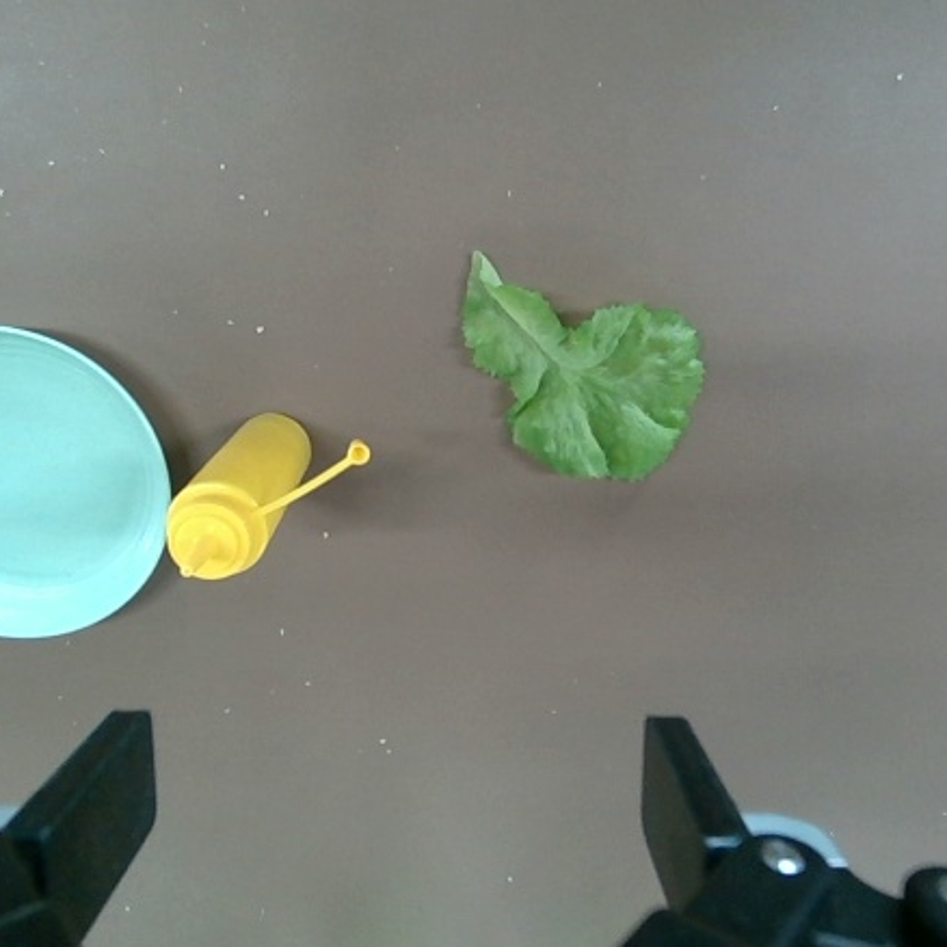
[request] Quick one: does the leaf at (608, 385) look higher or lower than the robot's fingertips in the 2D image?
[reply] The leaf at (608, 385) is higher in the 2D image.
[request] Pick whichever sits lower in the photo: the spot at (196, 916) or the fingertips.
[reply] In the photo, the spot at (196, 916) appears lower than the fingertips.
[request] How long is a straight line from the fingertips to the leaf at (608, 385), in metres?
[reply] Close to 0.371 metres.
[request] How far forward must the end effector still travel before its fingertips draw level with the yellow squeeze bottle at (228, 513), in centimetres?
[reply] 21.6 centimetres from the fingertips.
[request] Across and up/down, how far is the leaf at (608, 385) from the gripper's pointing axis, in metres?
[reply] Shift 0.103 metres to the right and 0.047 metres up.
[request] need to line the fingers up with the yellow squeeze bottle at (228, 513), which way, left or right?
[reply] Left, as far as I can tell.
